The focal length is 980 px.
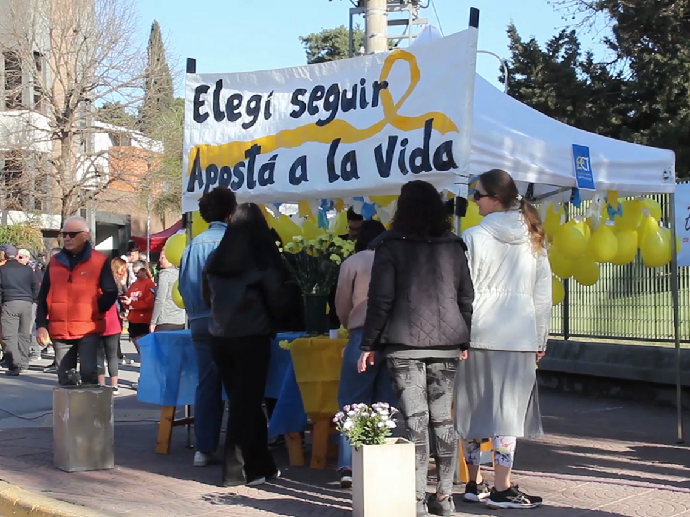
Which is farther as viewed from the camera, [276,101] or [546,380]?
[546,380]

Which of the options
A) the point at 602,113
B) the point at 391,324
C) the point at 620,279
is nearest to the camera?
the point at 391,324

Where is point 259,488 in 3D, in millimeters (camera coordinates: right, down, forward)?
(-563, 1511, 6425)

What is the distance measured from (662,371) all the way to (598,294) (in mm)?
1454

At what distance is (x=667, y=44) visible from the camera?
29246mm

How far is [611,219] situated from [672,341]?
109 inches

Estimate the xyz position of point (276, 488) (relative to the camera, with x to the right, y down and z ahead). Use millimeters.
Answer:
(-449, 1513, 6433)

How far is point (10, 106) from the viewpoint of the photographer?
103 feet

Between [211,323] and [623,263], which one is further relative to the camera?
[623,263]

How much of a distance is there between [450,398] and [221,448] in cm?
290

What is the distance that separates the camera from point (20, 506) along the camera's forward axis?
6068 millimetres

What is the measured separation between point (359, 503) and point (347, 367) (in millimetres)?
1103

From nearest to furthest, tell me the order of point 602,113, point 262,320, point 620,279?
point 262,320 < point 620,279 < point 602,113

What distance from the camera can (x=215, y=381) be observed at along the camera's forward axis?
7.08 m

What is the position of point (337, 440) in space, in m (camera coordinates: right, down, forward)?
(-0.06, 1.33, 7.14)

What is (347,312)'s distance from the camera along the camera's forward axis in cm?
613

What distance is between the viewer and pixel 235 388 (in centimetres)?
637

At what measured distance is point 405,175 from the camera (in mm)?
6668

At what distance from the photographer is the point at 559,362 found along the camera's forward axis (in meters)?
11.8

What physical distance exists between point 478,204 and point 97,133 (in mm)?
29238

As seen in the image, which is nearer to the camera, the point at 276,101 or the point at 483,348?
the point at 483,348

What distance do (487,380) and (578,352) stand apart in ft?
20.6

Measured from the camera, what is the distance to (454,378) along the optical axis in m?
5.54
